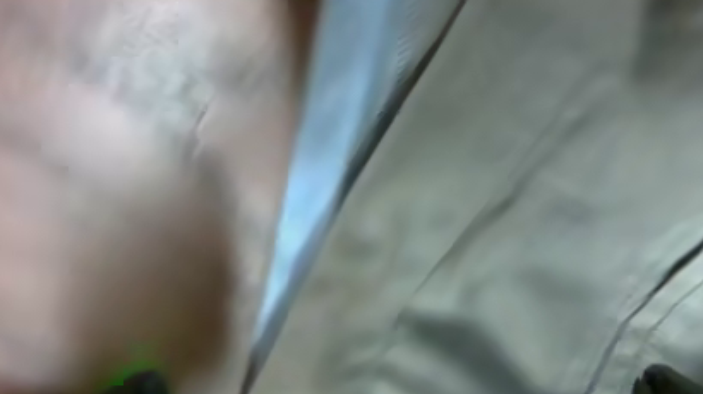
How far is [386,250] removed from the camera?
180mm

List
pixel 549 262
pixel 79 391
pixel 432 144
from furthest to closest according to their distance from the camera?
pixel 79 391
pixel 549 262
pixel 432 144

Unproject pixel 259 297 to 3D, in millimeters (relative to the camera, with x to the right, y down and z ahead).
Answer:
(-30, 33, 188)

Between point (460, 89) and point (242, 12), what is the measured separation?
2.38 inches

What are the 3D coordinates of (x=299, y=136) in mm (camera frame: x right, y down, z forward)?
(-14, -17, 159)

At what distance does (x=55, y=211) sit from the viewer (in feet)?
0.555

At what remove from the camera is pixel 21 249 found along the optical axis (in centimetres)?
17.5

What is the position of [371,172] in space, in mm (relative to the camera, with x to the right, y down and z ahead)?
(6, -7, 165)

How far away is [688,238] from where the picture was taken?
0.181 metres

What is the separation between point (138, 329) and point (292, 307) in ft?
0.171

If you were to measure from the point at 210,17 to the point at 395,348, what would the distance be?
0.127 metres

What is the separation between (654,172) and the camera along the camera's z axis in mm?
167

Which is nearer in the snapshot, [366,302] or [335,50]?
[335,50]

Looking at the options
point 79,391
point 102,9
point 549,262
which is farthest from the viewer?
point 79,391

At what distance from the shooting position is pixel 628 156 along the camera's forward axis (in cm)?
16.4

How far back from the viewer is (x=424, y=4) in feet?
0.462

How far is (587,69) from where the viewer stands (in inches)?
5.91

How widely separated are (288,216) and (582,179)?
91 millimetres

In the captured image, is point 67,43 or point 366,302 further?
point 366,302

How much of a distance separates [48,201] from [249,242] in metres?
0.057

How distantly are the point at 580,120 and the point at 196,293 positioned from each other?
0.132 metres

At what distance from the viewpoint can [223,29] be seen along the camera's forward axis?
144mm

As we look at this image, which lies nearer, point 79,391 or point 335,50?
point 335,50
